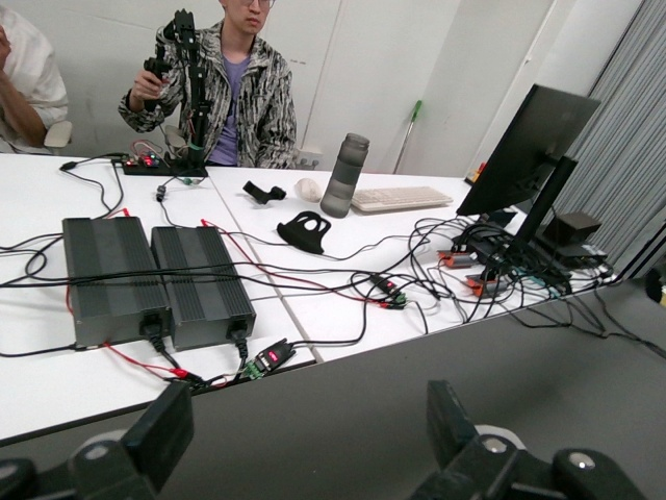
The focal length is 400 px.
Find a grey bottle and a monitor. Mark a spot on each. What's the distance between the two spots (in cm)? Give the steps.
Grey bottle: pixel (344, 174), depth ≈ 102.4 cm
Monitor: pixel (527, 146), depth ≈ 92.8 cm
Offset across the image ≈ 42.2 cm
Depth offset = 102.4 − 92.8 = 9.6 cm
Distance = √(offset across the image² + depth offset²) = √(42.2² + 9.6²) = 43.3 cm
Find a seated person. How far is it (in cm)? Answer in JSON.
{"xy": [234, 88], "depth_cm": 147.8}
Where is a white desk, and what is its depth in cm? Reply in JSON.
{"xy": [312, 303], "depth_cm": 76.9}
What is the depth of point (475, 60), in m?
2.327
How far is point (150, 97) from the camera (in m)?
1.131
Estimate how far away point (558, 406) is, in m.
0.728
